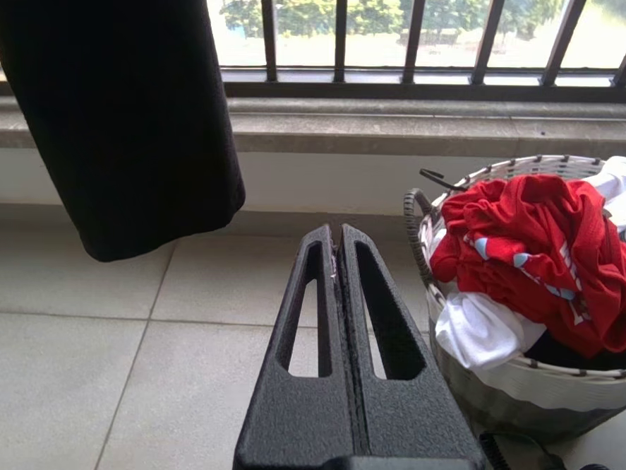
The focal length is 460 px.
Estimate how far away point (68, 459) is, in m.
0.729
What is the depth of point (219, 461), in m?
0.716
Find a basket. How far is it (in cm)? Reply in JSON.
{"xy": [539, 400], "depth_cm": 51.9}
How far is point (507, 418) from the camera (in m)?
0.620
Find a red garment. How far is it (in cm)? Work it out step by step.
Pixel: (527, 220)
Endpoints: (527, 317), (595, 189)
Apparent size = sqrt((595 - 527)**2 + (317 - 189)**2) = 145 px
True size ~ 14.7 cm
Distance from the camera = focal length * true size / apparent size = 460 * 14.7 / 145 = 46.6 cm
